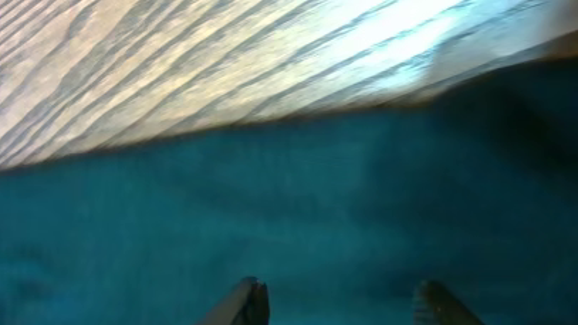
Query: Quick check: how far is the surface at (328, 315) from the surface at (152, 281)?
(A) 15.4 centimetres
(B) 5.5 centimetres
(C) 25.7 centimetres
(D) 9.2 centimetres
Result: (D) 9.2 centimetres
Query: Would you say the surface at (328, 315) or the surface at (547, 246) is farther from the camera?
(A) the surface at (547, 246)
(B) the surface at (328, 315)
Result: (B) the surface at (328, 315)
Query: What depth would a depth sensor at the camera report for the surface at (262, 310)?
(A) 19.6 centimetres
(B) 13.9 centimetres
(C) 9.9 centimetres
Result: (C) 9.9 centimetres
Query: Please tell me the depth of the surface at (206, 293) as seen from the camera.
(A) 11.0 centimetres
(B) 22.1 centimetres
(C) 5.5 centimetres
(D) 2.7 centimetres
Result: (B) 22.1 centimetres
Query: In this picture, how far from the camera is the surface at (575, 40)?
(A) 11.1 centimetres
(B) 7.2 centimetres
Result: (A) 11.1 centimetres
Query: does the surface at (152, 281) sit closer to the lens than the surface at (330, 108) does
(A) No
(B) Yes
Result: (A) No
